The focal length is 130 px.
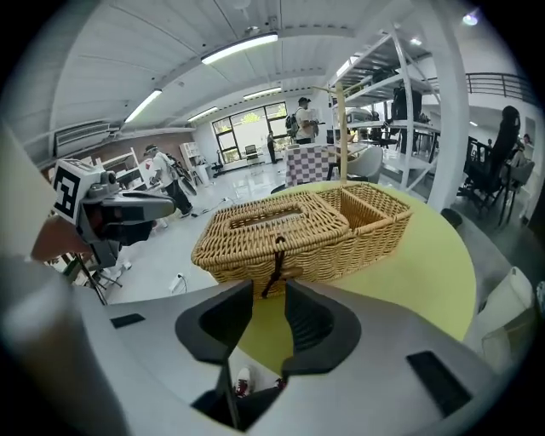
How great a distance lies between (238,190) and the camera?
307.1cm

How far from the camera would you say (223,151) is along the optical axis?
5.160m

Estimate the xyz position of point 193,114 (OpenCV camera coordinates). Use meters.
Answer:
(-2.809, -3.668, 3.570)

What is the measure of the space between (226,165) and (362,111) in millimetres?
5375

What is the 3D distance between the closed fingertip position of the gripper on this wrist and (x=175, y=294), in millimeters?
1380

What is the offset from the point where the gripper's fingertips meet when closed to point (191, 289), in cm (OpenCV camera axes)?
(-72.1, 62.8, 86.7)

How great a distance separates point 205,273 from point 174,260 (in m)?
0.625

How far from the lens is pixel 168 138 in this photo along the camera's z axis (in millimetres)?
3651

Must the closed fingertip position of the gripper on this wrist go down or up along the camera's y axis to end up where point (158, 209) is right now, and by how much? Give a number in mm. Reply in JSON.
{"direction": "up", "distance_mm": 60}

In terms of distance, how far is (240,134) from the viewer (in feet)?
15.864

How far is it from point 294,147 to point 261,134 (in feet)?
13.318

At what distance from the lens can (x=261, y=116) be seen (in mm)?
4468

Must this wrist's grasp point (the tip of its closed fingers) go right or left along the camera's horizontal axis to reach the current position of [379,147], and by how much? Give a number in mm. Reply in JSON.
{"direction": "right", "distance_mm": 813}

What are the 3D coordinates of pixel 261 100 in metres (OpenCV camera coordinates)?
(-0.350, -4.563, 4.105)

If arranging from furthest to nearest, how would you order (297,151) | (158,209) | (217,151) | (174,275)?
(217,151) > (297,151) > (174,275) > (158,209)

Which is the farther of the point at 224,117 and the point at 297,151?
the point at 224,117

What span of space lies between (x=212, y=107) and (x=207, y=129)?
1616 millimetres

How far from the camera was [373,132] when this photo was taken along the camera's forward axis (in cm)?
221.2

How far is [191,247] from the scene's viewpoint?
1.512 m

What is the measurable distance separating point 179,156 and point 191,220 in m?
3.800

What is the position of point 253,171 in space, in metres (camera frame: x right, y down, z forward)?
(-0.624, -1.557, 4.469)

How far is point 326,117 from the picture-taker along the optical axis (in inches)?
167.14

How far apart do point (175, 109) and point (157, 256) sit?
429.9 cm

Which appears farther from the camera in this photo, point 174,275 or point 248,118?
point 248,118

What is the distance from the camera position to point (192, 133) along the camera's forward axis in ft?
15.467

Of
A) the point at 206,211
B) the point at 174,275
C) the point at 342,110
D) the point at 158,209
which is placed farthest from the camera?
the point at 206,211

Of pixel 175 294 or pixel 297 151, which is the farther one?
pixel 297 151
